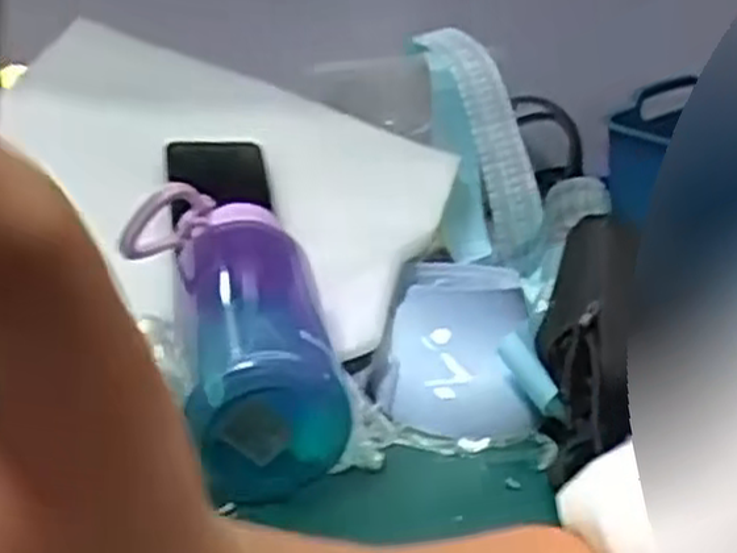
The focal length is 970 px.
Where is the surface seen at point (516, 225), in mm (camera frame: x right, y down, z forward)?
(133, -45, 860)

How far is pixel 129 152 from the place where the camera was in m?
0.845

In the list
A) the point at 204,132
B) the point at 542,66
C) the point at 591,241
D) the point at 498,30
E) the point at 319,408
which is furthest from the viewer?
the point at 542,66

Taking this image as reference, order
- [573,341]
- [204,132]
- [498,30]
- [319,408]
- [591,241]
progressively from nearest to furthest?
[319,408] → [573,341] → [591,241] → [204,132] → [498,30]

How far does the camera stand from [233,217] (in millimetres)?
618

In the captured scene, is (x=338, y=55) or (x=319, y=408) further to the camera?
(x=338, y=55)

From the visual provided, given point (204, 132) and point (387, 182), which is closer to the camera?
point (204, 132)

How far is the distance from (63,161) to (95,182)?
0.035 metres

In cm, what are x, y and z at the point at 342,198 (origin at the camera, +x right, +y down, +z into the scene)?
(-2.4, -7.5, 92.5)

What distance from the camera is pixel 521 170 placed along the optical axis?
0.870 metres

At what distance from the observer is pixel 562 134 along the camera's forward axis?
107.0cm

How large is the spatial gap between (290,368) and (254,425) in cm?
3.3

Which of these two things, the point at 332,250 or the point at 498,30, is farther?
the point at 332,250

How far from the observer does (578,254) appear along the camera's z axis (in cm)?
69.4

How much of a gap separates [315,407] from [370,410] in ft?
0.363

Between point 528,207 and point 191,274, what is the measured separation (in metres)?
0.368

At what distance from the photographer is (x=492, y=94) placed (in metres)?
0.855

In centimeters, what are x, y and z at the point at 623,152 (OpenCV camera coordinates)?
(23.9, -11.7, 89.8)

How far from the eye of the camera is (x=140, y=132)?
2.688 ft

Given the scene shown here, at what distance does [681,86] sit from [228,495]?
687 millimetres

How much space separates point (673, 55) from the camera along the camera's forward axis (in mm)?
1155

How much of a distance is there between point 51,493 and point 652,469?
0.492 m

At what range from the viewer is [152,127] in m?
0.812
